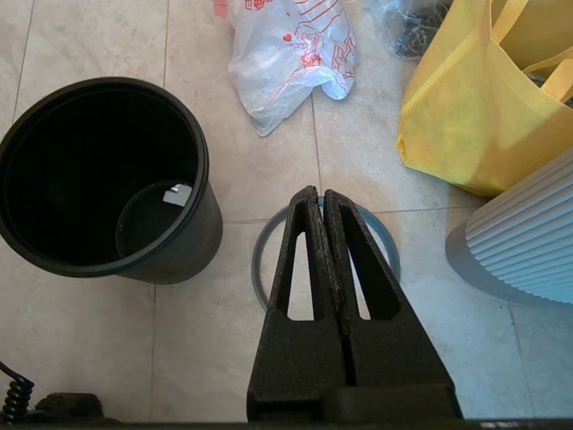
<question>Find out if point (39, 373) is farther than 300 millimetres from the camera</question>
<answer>yes</answer>
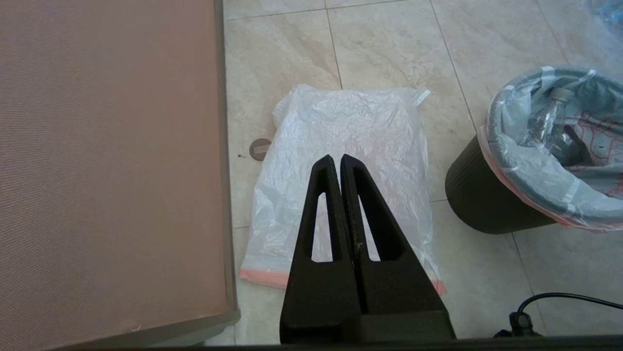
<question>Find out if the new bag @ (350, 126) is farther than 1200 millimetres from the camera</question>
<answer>no</answer>
